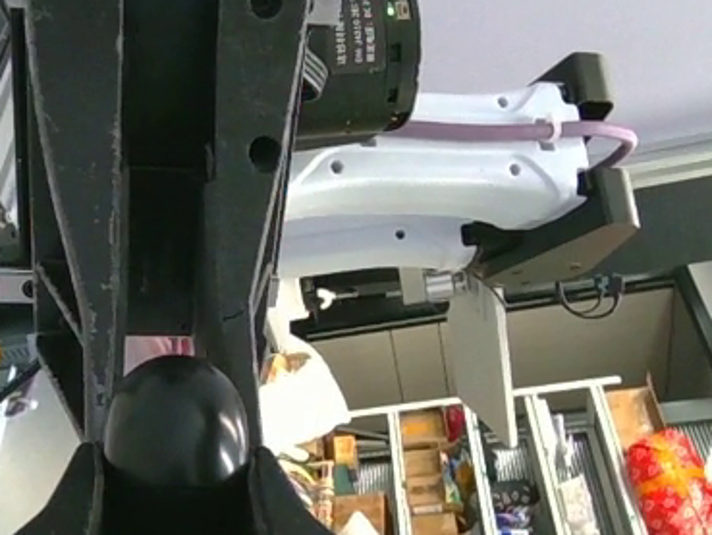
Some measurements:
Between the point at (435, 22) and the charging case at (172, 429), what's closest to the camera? The charging case at (172, 429)
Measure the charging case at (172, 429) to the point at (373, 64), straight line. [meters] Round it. 0.20 meters
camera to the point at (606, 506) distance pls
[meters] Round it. 4.18 meters
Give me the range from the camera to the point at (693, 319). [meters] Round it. 4.90 meters
